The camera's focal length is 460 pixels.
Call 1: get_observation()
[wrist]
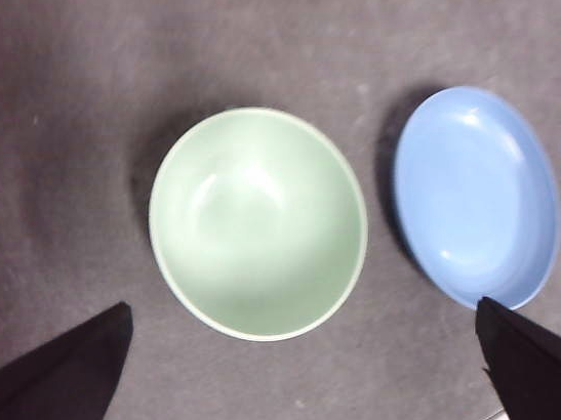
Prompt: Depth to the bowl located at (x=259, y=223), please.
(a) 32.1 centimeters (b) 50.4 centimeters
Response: a

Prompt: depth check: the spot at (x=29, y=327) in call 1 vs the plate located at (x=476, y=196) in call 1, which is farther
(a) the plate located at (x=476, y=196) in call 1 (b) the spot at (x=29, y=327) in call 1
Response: a

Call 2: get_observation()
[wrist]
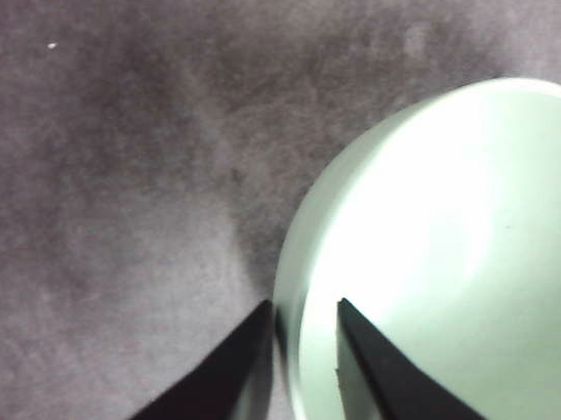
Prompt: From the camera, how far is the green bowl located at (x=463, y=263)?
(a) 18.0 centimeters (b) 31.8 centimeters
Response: a

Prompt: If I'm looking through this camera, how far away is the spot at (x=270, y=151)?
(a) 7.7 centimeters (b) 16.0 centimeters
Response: b

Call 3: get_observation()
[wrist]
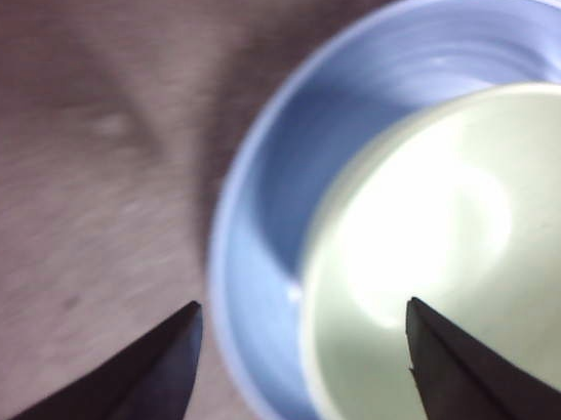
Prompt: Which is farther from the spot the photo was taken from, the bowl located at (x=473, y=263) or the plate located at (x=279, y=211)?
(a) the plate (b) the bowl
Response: b

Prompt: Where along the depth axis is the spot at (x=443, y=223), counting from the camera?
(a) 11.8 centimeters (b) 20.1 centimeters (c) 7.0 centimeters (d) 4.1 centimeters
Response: b

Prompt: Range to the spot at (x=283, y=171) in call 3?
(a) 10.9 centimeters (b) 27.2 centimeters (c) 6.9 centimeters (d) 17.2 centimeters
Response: d

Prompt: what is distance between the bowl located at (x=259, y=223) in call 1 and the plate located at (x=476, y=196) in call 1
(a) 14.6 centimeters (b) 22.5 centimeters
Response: b

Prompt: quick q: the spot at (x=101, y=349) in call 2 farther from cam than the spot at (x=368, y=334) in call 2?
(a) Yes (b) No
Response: a

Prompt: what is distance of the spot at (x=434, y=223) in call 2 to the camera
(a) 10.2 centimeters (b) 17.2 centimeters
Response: b

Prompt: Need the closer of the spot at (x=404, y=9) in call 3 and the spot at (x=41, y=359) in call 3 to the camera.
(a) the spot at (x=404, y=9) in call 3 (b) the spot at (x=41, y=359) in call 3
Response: a

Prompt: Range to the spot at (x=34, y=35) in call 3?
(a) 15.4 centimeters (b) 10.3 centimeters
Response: a

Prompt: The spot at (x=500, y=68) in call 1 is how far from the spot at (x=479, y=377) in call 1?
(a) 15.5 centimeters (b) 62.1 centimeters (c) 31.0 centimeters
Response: c

